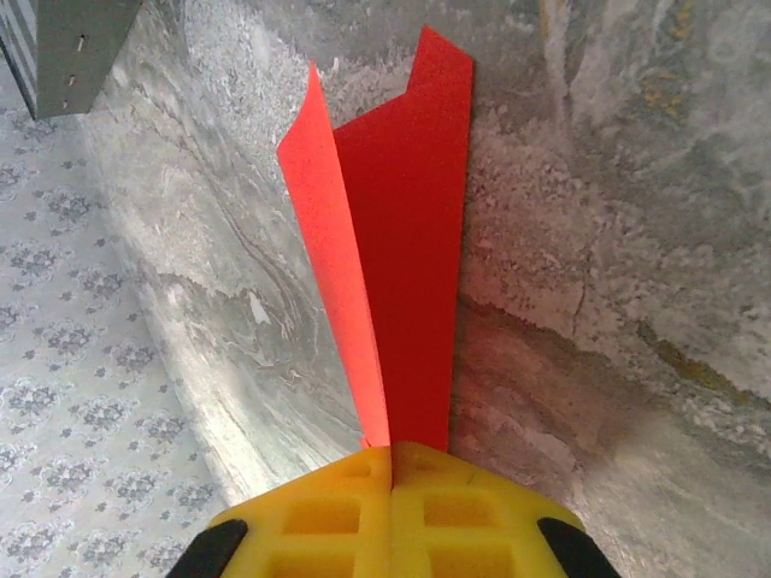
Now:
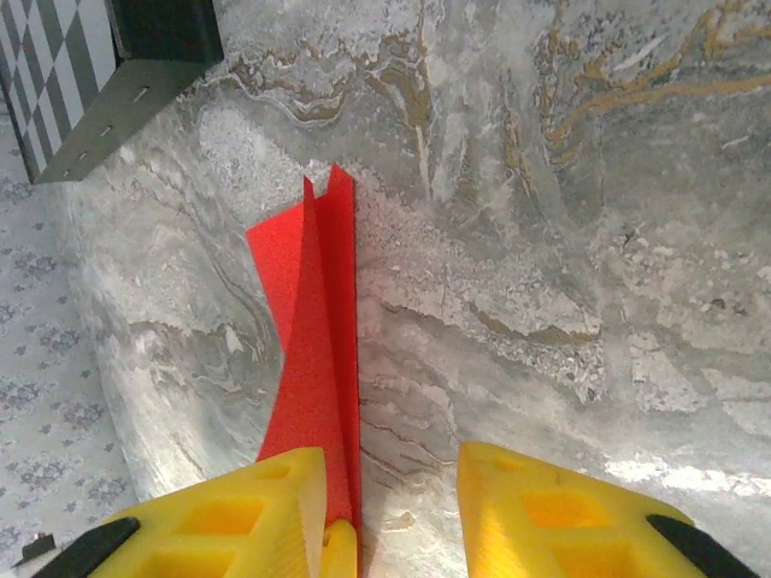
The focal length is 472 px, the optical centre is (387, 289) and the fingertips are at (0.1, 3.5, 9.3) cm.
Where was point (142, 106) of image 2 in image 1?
[110, 3]
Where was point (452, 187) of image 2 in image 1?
[623, 90]
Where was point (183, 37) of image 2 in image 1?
out of view
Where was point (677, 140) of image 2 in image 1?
out of view
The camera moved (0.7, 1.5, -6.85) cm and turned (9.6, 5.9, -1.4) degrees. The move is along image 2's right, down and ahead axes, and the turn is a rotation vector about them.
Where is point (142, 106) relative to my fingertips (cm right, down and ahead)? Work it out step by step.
In image 1: (110, 3)
Lens distortion: small
With the camera's turn undone = (110, 3) rotated by (-9.6, -5.9, 1.4) degrees = (74, 81)
Parallax in x = 74 − 142 = -68 px
Pixels from centre = 74 − 387 = -313 px
Depth = (focal length × move right − pixels from centre × move ahead) ÷ parallax = (472 × 0.7 − (-313) × (-6.85)) ÷ (-68) = (330.4 − 2144.05) ÷ (-68) = -1813.65 ÷ (-68) = 26.7 cm
Right of the camera = (x − centre x) × depth ÷ focal length = (142 − 387) × 26.7 ÷ 472 = -13.9 cm
Down from the camera = (y − centre y) × depth ÷ focal length = (106 − 289) × 26.7 ÷ 472 = -10.4 cm
Offset = (right, down, depth) − fingertips = (-13.9, -10.4, 26.7) − (0.1, 3.5, 9.3) = (-14.0, -13.9, 17.4) cm
Between the fingers? no
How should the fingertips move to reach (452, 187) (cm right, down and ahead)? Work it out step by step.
In image 1: (623, 90)
Lens distortion: small
With the camera's turn undone = (623, 90) rotated by (-9.6, -5.9, 1.4) degrees = (558, 189)
Parallax in x = 558 − 452 = 106 px
Pixels from centre = 558 − 387 = 171 px
Depth = (focal length × move right − pixels from centre × move ahead) ÷ parallax = (472 × 0.7 − 171 × (-6.85)) ÷ 106 = (330.4 − (-1171.35)) ÷ 106 = 1501.75 ÷ 106 = 14.2 cm
Right of the camera = (x − centre x) × depth ÷ focal length = (452 − 387) × 14.2 ÷ 472 = 2.0 cm
Down from the camera = (y − centre y) × depth ÷ focal length = (187 − 289) × 14.2 ÷ 472 = -3.1 cm
Offset = (right, down, depth) − fingertips = (2.0, -3.1, 14.2) − (0.1, 3.5, 9.3) = (1.9, -6.6, 4.9) cm
Between the fingers? no
